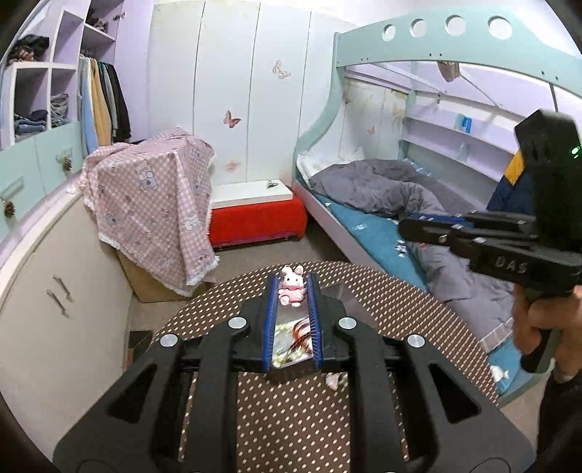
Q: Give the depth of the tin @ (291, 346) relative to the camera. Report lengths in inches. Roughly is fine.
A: 11
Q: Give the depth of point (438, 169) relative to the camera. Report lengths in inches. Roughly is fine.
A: 66
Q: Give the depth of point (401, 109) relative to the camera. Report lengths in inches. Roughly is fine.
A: 71
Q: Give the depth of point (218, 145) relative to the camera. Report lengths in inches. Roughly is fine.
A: 59
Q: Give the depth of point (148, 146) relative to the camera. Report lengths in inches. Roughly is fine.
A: 36
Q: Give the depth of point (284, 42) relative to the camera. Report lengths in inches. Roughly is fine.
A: 48
